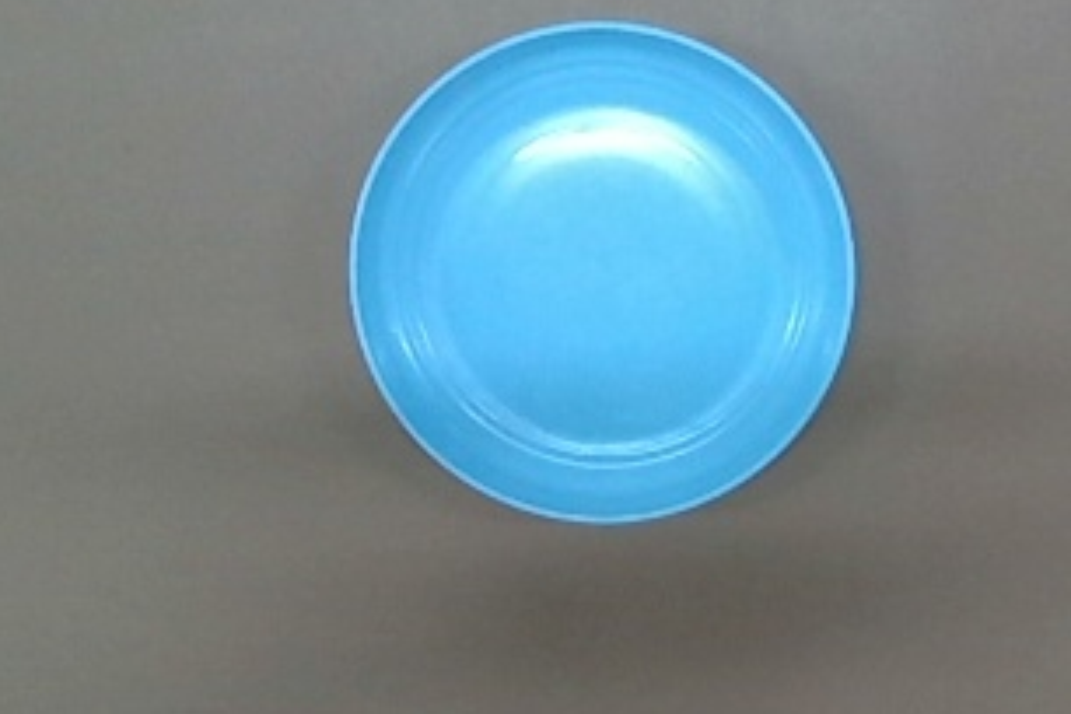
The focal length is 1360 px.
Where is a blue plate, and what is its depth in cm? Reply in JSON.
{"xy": [603, 243], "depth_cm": 54.6}
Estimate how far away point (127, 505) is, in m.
0.566
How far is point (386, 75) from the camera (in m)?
0.537
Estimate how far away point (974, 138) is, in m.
0.550
